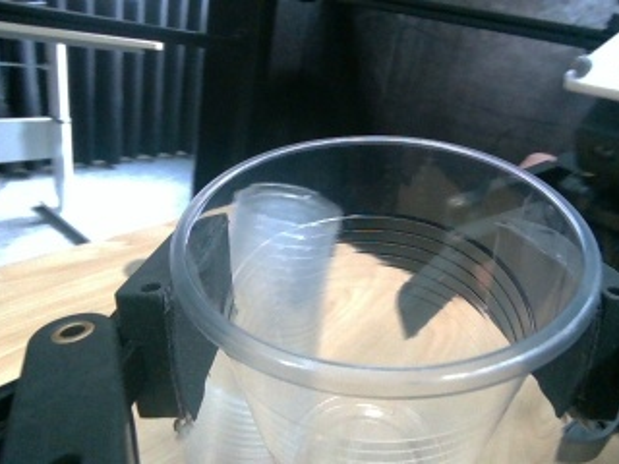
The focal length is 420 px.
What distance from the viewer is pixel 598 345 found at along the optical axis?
72 millimetres

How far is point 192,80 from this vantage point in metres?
2.443

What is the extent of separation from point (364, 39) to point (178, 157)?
5.406 ft

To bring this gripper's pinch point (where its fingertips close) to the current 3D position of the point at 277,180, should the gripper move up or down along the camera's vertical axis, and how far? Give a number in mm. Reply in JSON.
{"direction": "up", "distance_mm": 22}

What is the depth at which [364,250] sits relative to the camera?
0.488ft

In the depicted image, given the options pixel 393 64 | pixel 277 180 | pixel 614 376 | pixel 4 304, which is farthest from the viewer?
pixel 393 64

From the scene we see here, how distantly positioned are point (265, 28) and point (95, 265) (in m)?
1.160

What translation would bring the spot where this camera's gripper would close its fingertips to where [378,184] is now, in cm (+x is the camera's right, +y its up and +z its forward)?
(0.9, 2.3, 2.4)

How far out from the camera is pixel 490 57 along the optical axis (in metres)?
1.142

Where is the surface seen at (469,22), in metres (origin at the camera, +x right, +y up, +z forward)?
(0.407, 0.536, 1.053)

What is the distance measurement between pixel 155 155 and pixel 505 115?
195.2 centimetres

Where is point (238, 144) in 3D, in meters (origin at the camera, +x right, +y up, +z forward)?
(-0.250, 0.314, 1.505)

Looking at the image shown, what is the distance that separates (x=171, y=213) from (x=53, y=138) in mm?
538

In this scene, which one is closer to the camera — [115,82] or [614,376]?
[614,376]

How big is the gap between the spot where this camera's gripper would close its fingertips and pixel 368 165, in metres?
0.036

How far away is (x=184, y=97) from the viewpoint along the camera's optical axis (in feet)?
8.028

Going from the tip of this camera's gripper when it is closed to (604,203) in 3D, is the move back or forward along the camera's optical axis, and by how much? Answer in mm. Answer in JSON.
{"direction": "forward", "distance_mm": 62}

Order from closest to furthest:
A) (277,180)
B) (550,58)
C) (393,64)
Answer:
1. (277,180)
2. (550,58)
3. (393,64)

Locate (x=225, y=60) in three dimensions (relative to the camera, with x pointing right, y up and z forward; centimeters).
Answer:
(-27.8, 56.9, 140.2)

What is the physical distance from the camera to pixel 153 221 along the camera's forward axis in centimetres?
181.0

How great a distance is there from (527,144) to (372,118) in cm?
49.0

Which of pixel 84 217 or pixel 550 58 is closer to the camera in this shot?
pixel 550 58

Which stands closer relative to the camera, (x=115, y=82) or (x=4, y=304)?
(x=4, y=304)

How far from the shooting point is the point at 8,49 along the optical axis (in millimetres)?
1675

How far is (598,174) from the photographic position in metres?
0.181

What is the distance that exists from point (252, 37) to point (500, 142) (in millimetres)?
835

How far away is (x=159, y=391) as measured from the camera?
7.8 cm
